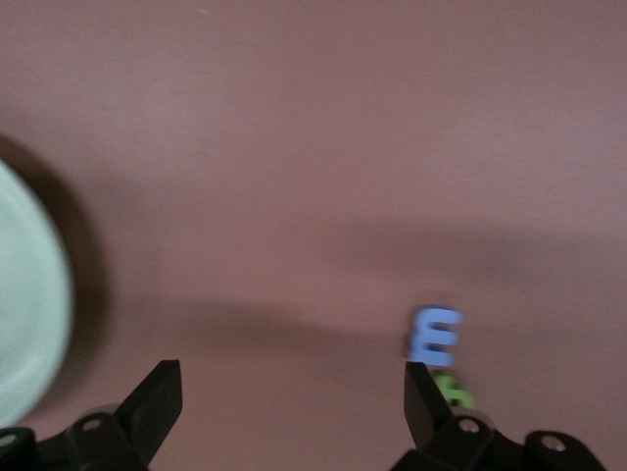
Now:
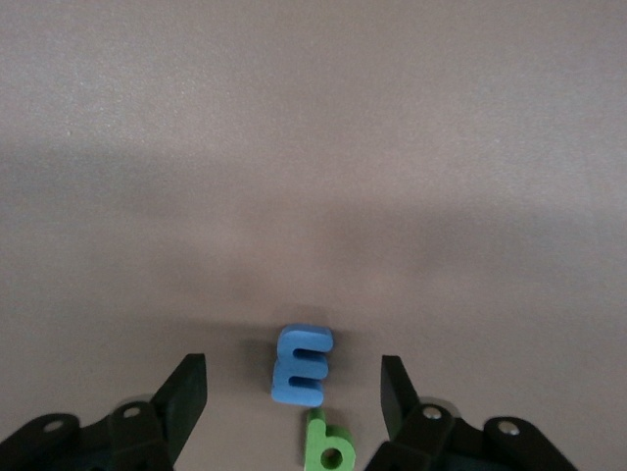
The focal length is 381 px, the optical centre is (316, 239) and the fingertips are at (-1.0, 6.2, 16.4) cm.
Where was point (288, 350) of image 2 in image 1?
[422, 323]
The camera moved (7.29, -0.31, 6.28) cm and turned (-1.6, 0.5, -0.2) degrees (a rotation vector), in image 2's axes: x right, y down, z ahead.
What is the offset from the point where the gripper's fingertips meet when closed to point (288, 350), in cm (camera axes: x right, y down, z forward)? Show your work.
In image 1: (422, 323)
Lens distortion: small
With the camera's turn undone = (422, 323) rotated by (1.6, -0.5, 0.2) degrees = (418, 312)
Shift in x = 418 - 288 = 130 px
Pixels from centre = 418 - 316 = 102 px
Depth = (focal length * move right - pixels from centre * move ahead) / shift = (381 * 7.29 - 102 * 6.28) / 130 = (2777.49 - 640.56) / 130 = 2136.93 / 130 = 16.4 cm
Right of the camera = (x - centre x) * depth / focal length = (288 - 316) * 16.4 / 381 = -1.2 cm
Down from the camera = (y - centre y) * depth / focal length = (350 - 239) * 16.4 / 381 = 4.8 cm
From the fingertips = (right, down, depth) - fingertips = (-1.2, 4.8, 16.4) - (-1.0, 6.2, 16.4) = (-0.2, -1.4, 0.0) cm
Is that point where the fingertips would close? maybe
